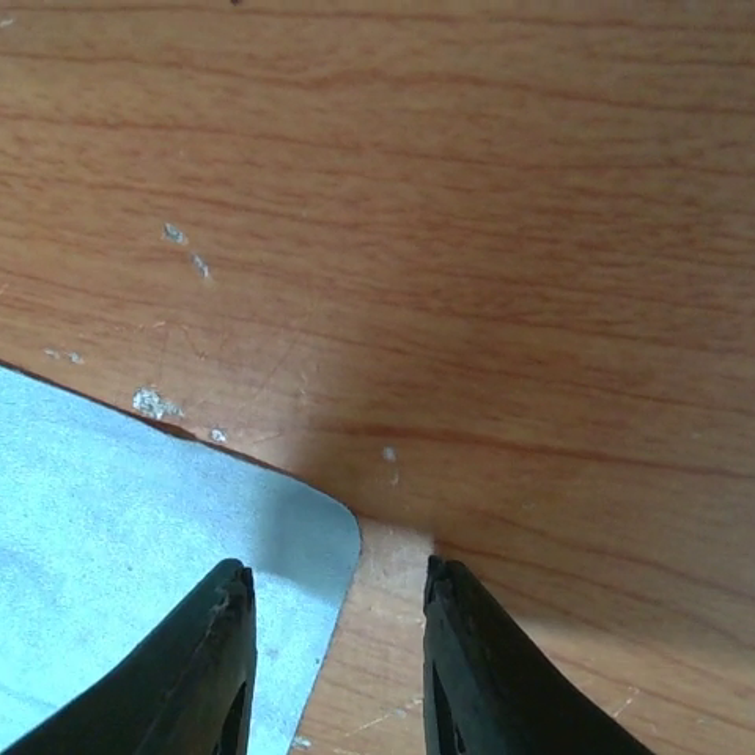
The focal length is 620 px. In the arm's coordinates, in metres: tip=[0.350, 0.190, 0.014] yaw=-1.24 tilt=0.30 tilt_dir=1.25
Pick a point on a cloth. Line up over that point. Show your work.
Cloth: pixel (19, 567)
Going straight down, the gripper lands at: (348, 570)
Error right in the image ≈ -0.063 m
Error up in the image ≈ -0.009 m
Image right, in the arm's axes = (cos(yaw), sin(yaw)) = (cos(-1.24), sin(-1.24)) = (0.325, -0.946)
Image up, in the arm's axes = (-sin(yaw), cos(yaw)) = (0.946, 0.325)
Move = error right × image right + error up × image up = -0.063 × (0.325, -0.946) + (-0.009) × (0.946, 0.325) = (-0.029, 0.057) m
Target = tip + move = (0.350, 0.190) + (-0.029, 0.057) = (0.321, 0.247) m
Length of the move = √((-0.029)² + 0.057²) = 0.064 m
Lined up before the move (within 0.02 m)? 0.064 ≥ 0.02, so no
